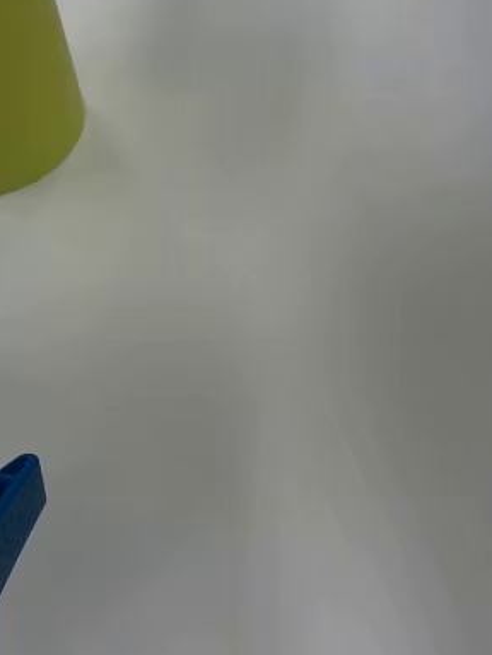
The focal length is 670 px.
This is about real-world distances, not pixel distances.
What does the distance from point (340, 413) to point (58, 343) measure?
0.670 ft

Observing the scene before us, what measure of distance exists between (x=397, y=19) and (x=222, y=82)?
18.1cm

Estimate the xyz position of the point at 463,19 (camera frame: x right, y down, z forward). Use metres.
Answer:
(0.207, -0.294, 0.606)

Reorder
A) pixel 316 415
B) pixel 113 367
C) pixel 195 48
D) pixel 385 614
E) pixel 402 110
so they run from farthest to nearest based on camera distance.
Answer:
pixel 195 48 → pixel 402 110 → pixel 113 367 → pixel 316 415 → pixel 385 614

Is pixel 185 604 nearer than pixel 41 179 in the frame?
Yes

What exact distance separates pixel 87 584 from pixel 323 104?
0.412 m

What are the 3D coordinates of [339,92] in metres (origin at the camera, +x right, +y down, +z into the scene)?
(0.082, -0.207, 0.575)

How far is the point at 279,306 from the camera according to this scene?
0.481 meters

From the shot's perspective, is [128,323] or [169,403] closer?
[169,403]

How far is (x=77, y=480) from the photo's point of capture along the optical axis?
438mm

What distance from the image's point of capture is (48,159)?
55.4cm

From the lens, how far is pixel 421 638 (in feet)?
1.226

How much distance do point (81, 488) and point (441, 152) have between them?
1.220 ft

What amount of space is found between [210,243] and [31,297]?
13.8 cm

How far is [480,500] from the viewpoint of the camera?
1.323 ft

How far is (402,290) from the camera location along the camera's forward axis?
0.477 m

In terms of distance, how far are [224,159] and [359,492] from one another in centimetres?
29.0

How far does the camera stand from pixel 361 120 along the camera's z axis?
55.7cm

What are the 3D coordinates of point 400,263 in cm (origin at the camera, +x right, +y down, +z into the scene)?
(11.4, -4.8, 48.8)

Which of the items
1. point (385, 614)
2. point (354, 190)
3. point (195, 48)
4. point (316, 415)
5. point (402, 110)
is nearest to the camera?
point (385, 614)

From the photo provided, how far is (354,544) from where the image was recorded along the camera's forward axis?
400mm

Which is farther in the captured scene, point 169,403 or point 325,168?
point 325,168

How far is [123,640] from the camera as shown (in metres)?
0.392
